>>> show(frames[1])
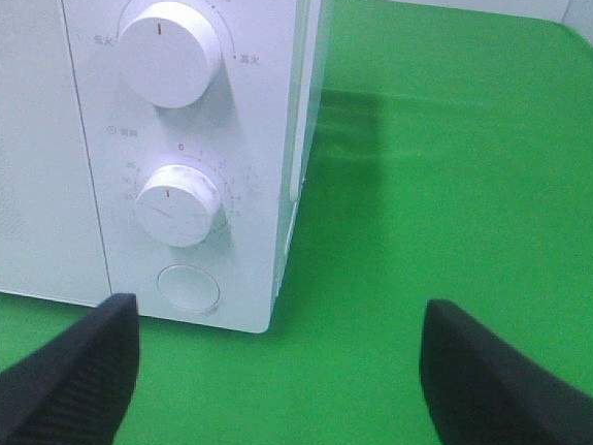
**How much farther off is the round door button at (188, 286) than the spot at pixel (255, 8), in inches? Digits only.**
3.6

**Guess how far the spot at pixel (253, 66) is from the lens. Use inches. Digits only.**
8.2

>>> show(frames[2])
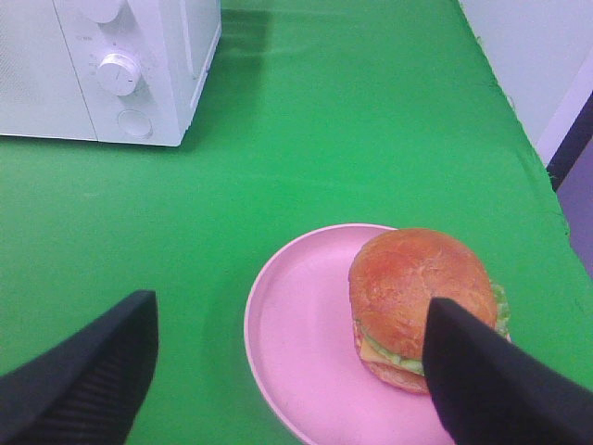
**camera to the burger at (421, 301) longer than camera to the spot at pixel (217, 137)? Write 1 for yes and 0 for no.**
0

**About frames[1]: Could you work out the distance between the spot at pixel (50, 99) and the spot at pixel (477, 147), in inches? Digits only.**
17.5

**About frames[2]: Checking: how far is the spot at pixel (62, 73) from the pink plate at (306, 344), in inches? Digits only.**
14.0

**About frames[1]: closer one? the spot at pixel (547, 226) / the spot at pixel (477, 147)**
spot at pixel (547, 226)

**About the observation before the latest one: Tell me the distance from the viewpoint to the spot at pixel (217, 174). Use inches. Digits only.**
9.5

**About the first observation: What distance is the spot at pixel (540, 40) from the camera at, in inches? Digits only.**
33.9

